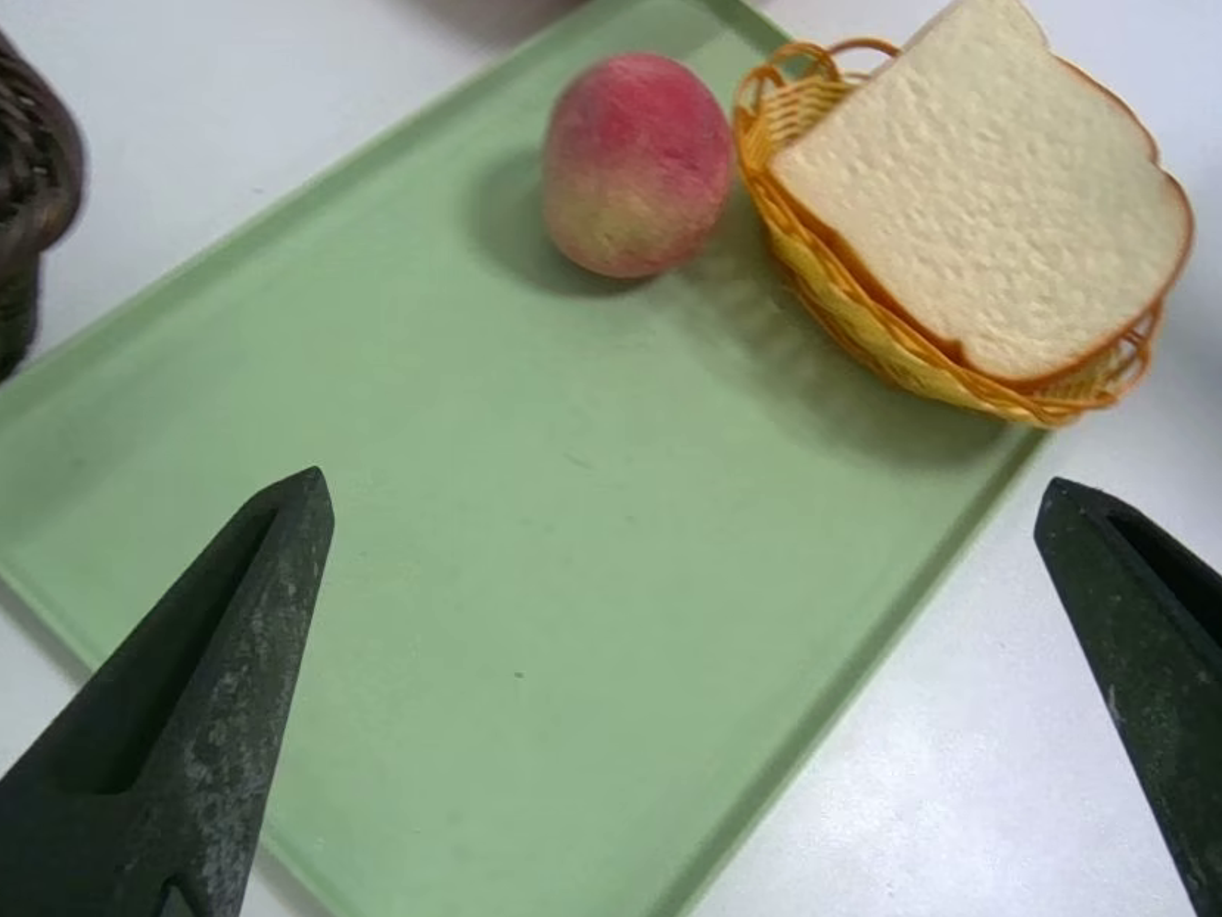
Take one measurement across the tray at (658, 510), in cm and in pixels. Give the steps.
Physical size ≈ 27.1 cm
Edge pixels: (286, 199), (816, 739)
Size in the image = √((816 − 286)² + (739 − 199)²) = 757 px
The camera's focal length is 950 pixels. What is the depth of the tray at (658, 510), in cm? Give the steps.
Depth = focal length × physical size ÷ size in the image = 950 × 27.1 ÷ 757 = 34.0 cm
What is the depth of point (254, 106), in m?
0.373
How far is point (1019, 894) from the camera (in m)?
0.315
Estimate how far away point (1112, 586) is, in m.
0.105
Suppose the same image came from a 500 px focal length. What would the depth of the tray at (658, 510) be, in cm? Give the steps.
Depth = focal length × physical size ÷ size in the image = 500 × 27.1 ÷ 757 = 17.9 cm
